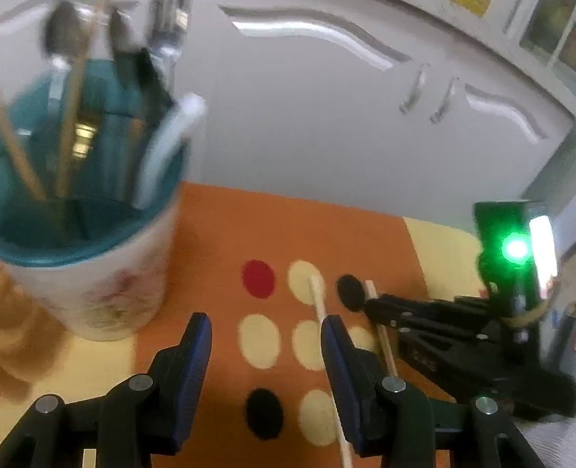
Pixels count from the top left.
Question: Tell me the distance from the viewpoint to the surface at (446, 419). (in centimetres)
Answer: 6.8 centimetres.

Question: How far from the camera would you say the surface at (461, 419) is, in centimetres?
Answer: 6.7 centimetres.

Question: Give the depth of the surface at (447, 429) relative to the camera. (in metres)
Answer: 0.065 metres.

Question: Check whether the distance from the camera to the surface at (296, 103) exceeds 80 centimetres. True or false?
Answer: False.

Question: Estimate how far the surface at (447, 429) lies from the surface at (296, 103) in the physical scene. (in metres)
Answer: 0.543 metres.

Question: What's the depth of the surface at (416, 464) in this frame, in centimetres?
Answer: 5.0 centimetres.

